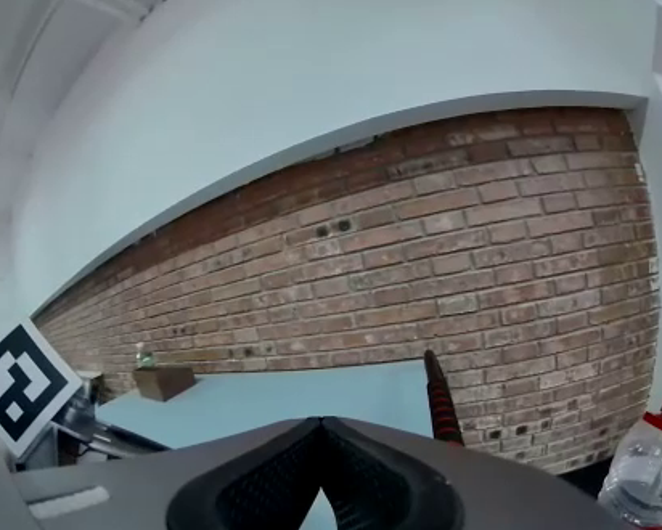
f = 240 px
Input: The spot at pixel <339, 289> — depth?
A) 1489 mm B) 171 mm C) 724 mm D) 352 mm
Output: C)
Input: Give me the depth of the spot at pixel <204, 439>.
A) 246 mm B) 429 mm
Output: B)
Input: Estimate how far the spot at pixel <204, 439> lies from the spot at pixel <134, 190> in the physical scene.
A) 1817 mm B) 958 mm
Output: B)
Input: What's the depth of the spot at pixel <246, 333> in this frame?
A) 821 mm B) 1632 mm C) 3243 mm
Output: A)
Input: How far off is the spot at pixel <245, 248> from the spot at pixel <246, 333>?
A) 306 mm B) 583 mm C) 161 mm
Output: A)
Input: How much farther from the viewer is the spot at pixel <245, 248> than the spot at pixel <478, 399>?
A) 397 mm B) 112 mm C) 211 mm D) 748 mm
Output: C)
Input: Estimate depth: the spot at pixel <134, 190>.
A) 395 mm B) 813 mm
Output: B)
